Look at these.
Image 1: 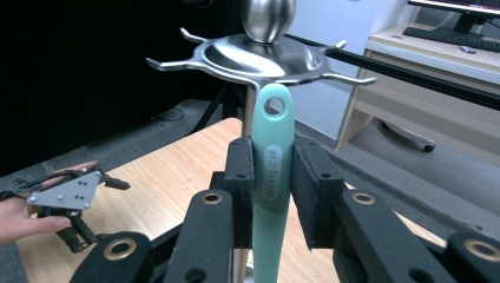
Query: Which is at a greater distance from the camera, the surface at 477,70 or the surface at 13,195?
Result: surface at 477,70
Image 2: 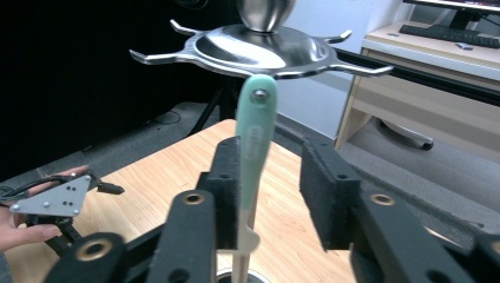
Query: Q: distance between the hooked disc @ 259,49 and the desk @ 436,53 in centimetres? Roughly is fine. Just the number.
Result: 135
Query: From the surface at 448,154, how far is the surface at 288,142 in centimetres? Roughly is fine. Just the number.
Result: 109
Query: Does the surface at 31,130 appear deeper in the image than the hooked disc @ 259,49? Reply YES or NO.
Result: YES
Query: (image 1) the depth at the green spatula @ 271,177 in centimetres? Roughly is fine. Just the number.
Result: 11
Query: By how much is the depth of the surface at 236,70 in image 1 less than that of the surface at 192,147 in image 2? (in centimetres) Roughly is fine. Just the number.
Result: 56
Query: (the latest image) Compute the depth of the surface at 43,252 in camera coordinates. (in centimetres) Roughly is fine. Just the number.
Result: 44
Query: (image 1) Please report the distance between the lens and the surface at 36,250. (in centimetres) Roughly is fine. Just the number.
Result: 45
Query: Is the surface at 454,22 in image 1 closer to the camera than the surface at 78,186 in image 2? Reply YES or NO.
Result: NO
